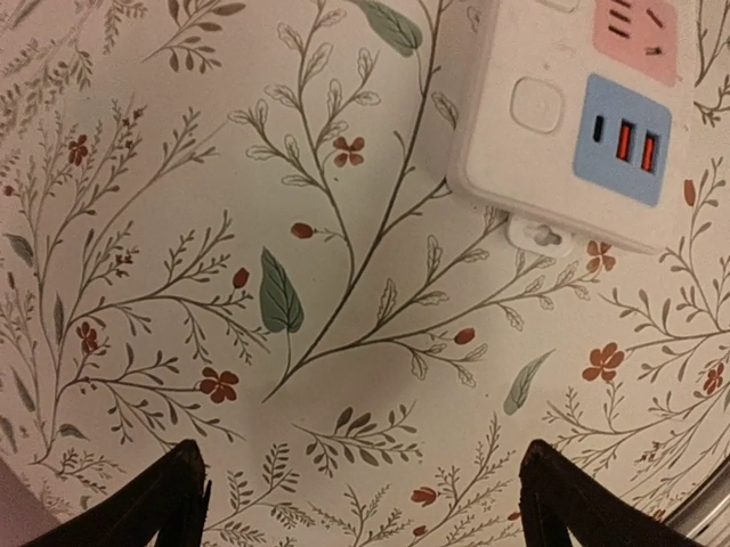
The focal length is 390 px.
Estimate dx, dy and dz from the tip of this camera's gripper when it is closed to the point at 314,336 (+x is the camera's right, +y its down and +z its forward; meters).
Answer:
(-0.018, -0.026, 0.053)

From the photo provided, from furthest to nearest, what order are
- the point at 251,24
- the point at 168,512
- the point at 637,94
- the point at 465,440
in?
the point at 465,440
the point at 251,24
the point at 637,94
the point at 168,512

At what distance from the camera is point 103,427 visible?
0.168m

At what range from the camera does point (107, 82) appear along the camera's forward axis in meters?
0.135

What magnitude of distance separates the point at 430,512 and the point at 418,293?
108 millimetres

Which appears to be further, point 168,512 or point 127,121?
point 127,121

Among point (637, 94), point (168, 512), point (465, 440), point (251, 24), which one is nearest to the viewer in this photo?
point (168, 512)

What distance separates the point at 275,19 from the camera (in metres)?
0.126

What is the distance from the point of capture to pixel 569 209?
0.100 m

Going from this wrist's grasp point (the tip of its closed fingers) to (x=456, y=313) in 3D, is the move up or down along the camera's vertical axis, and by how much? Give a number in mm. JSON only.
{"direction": "up", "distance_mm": 36}

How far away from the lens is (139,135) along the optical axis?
138 millimetres

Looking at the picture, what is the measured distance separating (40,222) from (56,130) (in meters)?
0.047

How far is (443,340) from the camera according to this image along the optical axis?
5.59 inches

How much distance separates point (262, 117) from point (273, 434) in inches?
5.12

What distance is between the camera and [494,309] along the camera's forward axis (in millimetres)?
138

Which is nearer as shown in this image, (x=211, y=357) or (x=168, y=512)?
(x=168, y=512)

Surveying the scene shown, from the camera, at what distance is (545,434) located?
145mm

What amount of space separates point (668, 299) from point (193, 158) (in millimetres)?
205

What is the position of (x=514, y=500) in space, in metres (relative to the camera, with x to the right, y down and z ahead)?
(0.073, 0.111, 0.152)

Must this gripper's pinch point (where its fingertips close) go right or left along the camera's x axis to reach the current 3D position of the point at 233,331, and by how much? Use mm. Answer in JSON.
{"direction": "left", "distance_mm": 52}

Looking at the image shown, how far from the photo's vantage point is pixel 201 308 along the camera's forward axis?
0.487ft

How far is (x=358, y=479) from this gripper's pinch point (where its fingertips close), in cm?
7.6

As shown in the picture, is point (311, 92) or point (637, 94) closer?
point (637, 94)

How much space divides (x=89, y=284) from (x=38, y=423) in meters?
0.123

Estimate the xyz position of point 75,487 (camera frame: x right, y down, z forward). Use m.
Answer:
(-0.191, 0.147, 0.182)

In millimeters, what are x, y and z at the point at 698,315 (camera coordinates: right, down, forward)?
(153, 22, 130)

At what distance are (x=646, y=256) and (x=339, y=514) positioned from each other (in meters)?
0.179
